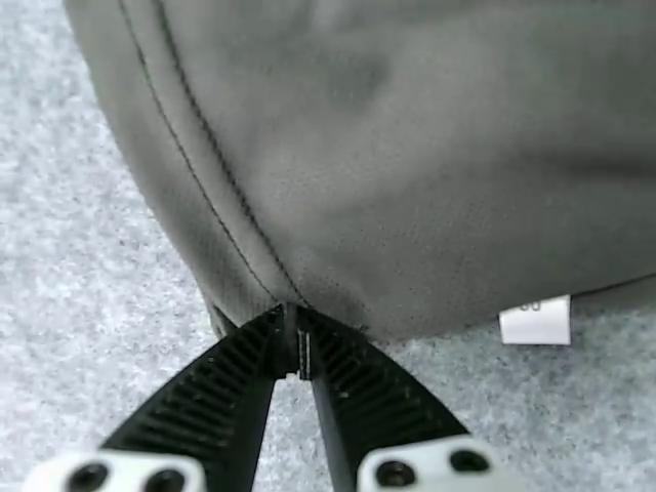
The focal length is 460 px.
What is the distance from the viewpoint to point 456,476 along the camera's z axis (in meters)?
0.071

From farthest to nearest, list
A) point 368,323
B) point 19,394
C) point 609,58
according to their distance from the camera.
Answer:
point 19,394
point 368,323
point 609,58

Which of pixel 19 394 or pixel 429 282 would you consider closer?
pixel 429 282

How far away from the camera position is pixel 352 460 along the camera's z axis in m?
0.077

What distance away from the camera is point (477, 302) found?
0.370ft

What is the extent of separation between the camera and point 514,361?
0.388 feet

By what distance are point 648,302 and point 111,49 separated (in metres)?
0.140

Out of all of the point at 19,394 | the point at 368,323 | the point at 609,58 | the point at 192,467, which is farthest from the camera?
the point at 19,394

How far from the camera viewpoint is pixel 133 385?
0.138m

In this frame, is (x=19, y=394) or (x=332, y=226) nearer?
(x=332, y=226)

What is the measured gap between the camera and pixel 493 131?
0.338 ft

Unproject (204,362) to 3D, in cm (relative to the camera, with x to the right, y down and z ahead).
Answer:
(-2.4, 2.6, 10.1)

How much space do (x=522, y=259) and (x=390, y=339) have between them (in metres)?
0.038

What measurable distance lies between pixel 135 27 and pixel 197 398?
83 millimetres

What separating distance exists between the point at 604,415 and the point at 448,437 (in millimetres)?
65

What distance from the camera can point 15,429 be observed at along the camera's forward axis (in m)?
0.150

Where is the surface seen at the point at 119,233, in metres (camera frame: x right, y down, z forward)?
(-0.052, -0.002, 0.125)

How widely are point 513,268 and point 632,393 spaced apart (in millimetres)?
46

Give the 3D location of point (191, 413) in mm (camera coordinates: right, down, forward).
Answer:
(-23, 32, 87)

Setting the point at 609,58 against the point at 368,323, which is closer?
the point at 609,58

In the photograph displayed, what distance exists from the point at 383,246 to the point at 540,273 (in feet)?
0.121

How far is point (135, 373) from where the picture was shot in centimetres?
13.6

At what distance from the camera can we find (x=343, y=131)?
0.352 ft
